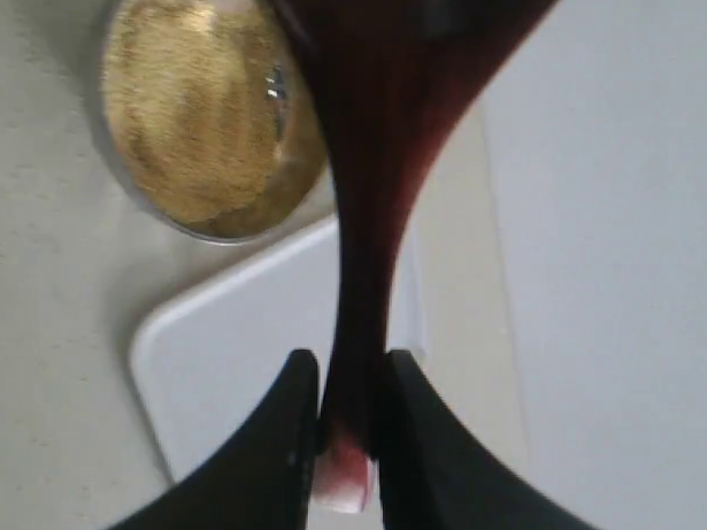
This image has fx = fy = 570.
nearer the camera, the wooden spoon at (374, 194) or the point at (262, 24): wooden spoon at (374, 194)
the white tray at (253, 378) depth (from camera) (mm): 411
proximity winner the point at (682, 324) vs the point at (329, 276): point at (329, 276)
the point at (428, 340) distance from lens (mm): 554
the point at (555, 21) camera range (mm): 458
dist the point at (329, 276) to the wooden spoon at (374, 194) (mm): 352
